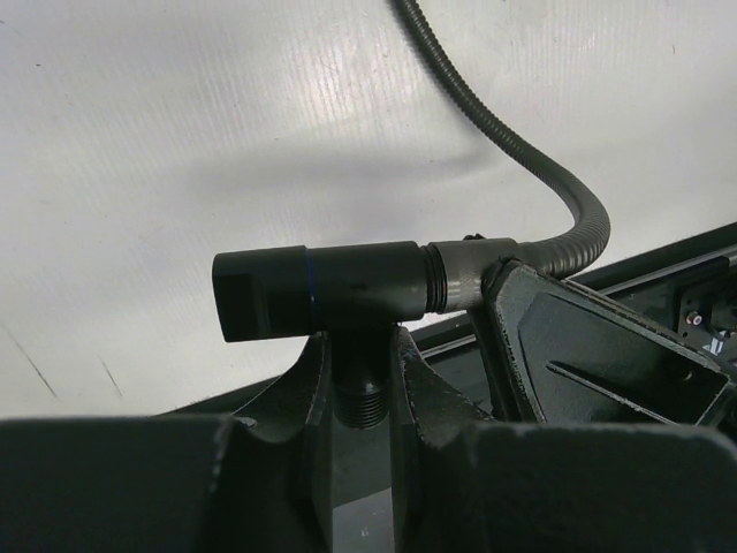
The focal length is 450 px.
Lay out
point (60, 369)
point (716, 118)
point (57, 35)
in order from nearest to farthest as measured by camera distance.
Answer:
point (57, 35)
point (60, 369)
point (716, 118)

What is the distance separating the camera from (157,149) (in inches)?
10.80

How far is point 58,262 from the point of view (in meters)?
0.288

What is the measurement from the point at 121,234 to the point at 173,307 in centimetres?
6.1

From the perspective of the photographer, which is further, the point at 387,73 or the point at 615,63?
the point at 615,63

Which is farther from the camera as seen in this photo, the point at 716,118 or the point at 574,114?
the point at 716,118

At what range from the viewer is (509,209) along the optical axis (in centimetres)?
35.6

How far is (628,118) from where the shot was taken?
0.348 metres

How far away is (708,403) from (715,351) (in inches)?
17.53

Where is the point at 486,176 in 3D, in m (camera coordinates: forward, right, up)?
(0.339, 0.086, 0.080)

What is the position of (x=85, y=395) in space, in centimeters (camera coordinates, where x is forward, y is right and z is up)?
(33.3, -21.3, -8.3)

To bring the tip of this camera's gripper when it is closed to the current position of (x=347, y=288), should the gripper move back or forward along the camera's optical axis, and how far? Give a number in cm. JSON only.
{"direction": "back", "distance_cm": 2.9}

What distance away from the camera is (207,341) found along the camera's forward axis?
33.9 centimetres

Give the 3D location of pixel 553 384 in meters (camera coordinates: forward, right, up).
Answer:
(0.138, 0.056, -0.031)

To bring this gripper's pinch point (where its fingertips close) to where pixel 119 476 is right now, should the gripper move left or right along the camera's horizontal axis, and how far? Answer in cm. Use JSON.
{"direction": "left", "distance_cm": 1.6}

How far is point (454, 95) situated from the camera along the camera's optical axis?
30.1 cm

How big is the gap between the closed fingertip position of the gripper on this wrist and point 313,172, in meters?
0.184

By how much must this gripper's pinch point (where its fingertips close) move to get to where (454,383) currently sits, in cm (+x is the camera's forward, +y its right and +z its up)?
(26.0, 7.6, -7.3)

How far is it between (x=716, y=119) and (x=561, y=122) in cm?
14.8

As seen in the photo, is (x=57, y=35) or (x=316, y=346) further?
(x=57, y=35)

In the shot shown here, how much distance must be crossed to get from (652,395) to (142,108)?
11.45 inches

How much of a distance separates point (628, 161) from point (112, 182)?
1.251ft

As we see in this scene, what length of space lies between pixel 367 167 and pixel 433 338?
16.1 cm

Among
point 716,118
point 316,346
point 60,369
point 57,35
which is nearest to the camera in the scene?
point 316,346

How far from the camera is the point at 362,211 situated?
1.067ft

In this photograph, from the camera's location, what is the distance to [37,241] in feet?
0.918

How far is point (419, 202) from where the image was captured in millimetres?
334
